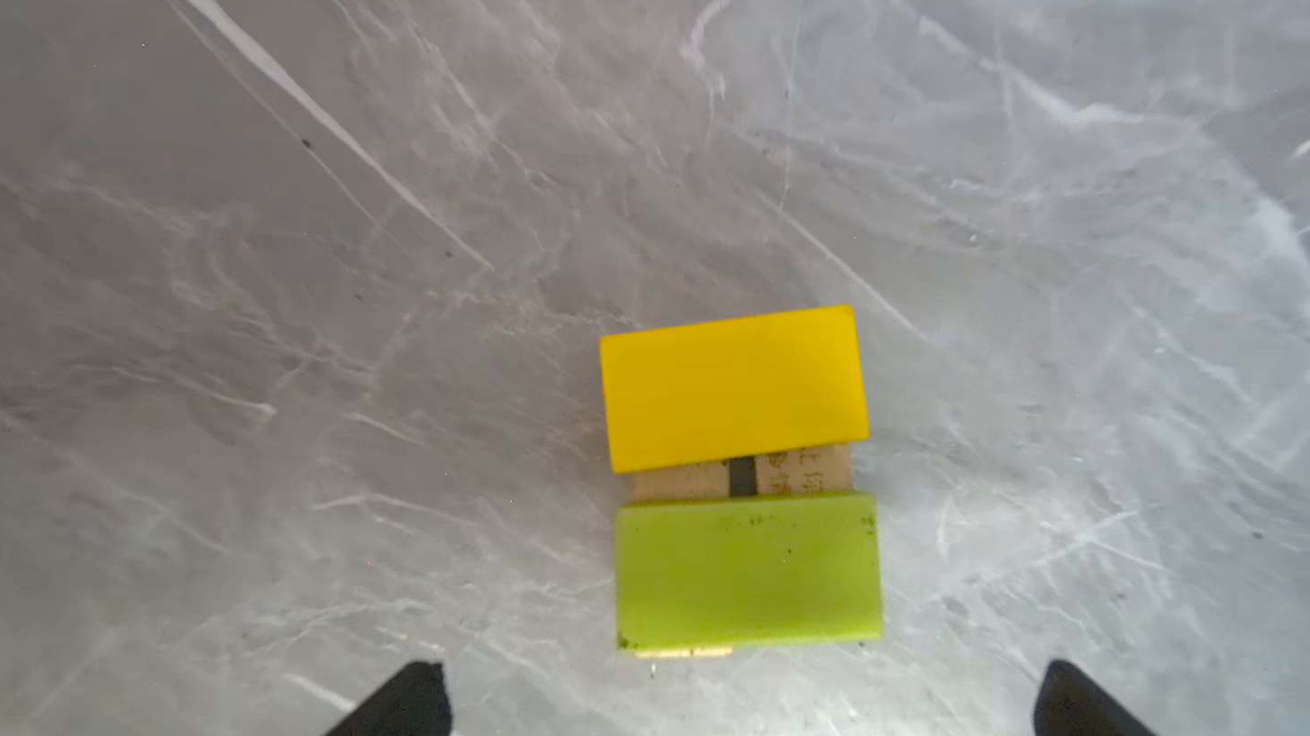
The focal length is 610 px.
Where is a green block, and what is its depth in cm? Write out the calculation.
Position in the image: (747, 579)
Edges: (615, 582), (881, 567)
Apparent size = √((881 - 615)² + (582 - 567)²) = 266 px
Physical size ≈ 6.1 cm
Distance = focal length × physical size / apparent size = 610 × 6.1 / 266 = 14.0 cm
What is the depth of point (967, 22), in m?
0.18
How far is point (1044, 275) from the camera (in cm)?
17.5
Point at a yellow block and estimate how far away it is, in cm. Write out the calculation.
Position in the image: (733, 387)
Edges: (605, 406), (862, 371)
Apparent size = √((862 - 605)² + (406 - 371)²) = 259 px
Physical size ≈ 6.1 cm
Distance = focal length × physical size / apparent size = 610 × 6.1 / 259 = 14.4 cm
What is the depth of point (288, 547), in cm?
16.5
